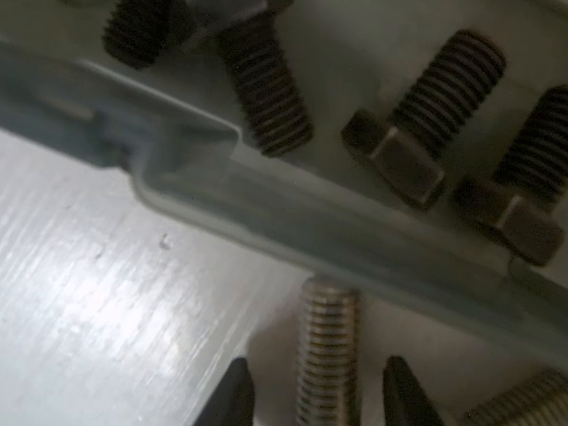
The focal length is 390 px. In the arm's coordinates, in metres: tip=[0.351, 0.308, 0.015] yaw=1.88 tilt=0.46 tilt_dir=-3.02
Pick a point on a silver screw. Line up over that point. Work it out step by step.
Silver screw: at (329, 392)
Where the gripper would land: (315, 385)
Offset right in the image ≈ 0.003 m
Offset up in the image ≈ 0.002 m
Image right, in the arm's axes = (cos(yaw), sin(yaw)) = (cos(1.88), sin(1.88)) = (-0.304, 0.953)
Image up, in the arm's axes = (-sin(yaw), cos(yaw)) = (-0.953, -0.304)
Move = offset right × image right + offset up × image up = 0.003 × (-0.304, 0.953) + 0.002 × (-0.953, -0.304) = (-0.003, 0.002) m
New position = tip + move = (0.351, 0.308) + (-0.003, 0.002) = (0.348, 0.310) m
Length of the move = √((-0.003)² + 0.002²) = 0.004 m
Already lined up (within 0.02 m)? 0.004 < 0.02, so yes
